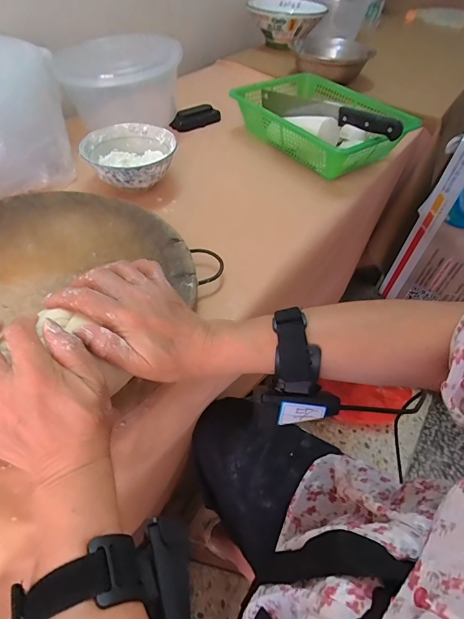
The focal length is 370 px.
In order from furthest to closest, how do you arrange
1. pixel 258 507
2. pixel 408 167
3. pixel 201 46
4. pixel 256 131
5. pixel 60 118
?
pixel 201 46, pixel 408 167, pixel 256 131, pixel 60 118, pixel 258 507

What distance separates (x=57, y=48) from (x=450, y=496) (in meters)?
1.04

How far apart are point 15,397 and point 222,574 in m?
0.83

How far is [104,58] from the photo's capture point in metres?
0.62

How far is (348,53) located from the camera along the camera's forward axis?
3.081 feet

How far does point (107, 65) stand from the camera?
633 millimetres

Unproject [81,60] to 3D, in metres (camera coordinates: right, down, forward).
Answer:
(-0.248, -0.410, 0.615)

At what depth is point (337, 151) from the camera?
0.58m

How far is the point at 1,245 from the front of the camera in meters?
0.45

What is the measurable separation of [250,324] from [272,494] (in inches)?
10.51

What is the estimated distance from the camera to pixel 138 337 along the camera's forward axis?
0.29 m

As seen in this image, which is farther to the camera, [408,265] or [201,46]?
[201,46]

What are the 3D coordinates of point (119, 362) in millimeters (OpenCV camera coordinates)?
(-86, 40, 286)

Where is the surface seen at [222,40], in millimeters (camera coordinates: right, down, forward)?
(-30, -863, 1198)

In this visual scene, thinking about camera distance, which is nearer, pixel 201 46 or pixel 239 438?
pixel 239 438

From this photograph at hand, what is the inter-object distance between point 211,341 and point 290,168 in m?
0.49

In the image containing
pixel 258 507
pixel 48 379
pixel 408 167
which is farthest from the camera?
pixel 408 167

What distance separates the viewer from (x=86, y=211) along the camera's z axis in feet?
1.63

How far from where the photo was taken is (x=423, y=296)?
93.5 cm

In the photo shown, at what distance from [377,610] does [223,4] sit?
137.2 centimetres

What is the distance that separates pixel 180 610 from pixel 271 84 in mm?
871

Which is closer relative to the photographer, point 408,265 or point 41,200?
point 41,200

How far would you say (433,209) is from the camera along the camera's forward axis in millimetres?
813
